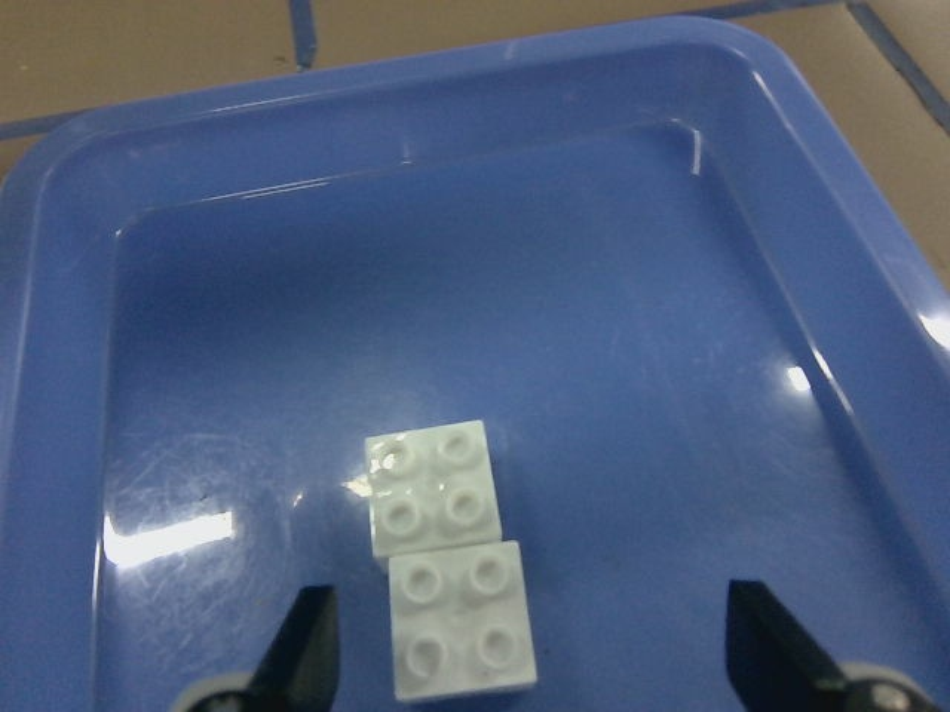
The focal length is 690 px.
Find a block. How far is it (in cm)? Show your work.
Pixel: (456, 600)
Endpoints: (392, 630), (527, 613)
Size in pixels = √((527 − 392)² + (630 − 613)²) = 136 px
Physical size ≈ 3.2 cm
Distance = focal length × physical size / size in pixels = 690 × 3.2 / 136 = 16.2 cm
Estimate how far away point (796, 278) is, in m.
0.223
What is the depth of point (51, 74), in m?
0.292
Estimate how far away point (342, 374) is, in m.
0.215
